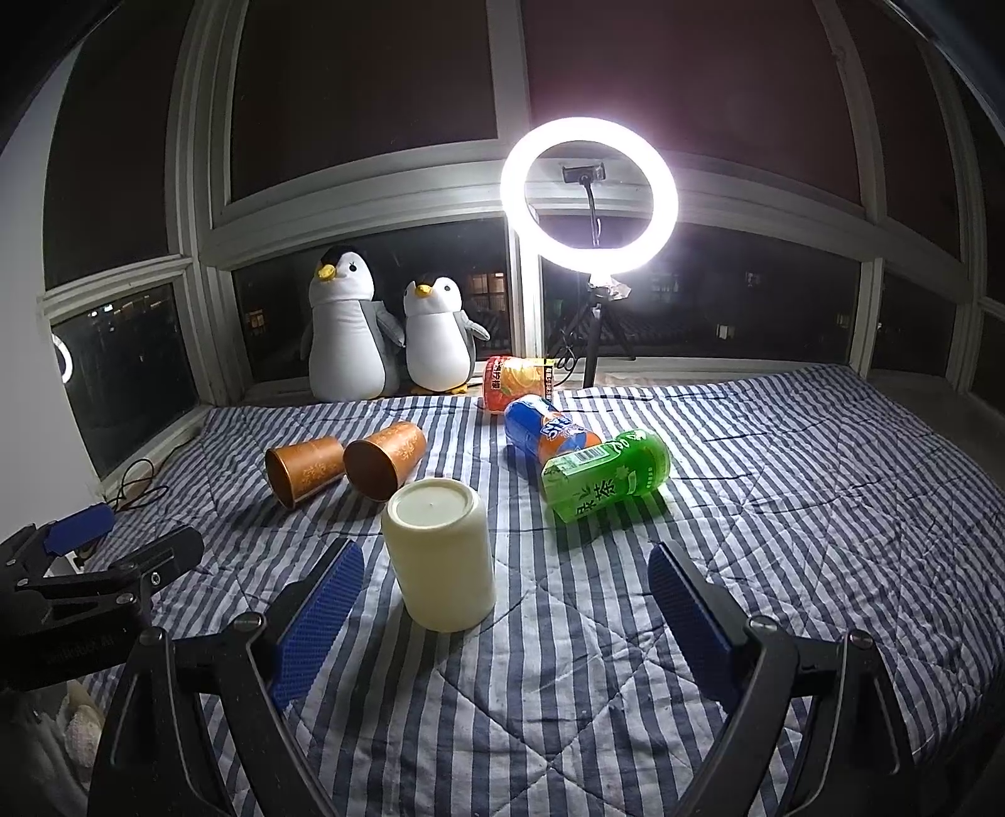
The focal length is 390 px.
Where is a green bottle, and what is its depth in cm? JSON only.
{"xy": [603, 475], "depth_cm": 34.1}
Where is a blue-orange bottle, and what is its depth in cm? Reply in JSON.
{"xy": [547, 434], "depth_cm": 39.9}
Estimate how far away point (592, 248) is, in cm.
54.0
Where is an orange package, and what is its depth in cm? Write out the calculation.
Pixel: (516, 378)
Endpoints: (482, 384), (551, 388)
Size in pixels = √((551 - 482)² + (388 - 384)²) = 69 px
Real size ≈ 9.5 cm
Distance from the camera = focal length × real size / size in pixels = 390 × 9.5 / 69 = 53.7 cm
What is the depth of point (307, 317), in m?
0.736
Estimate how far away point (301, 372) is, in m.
0.800
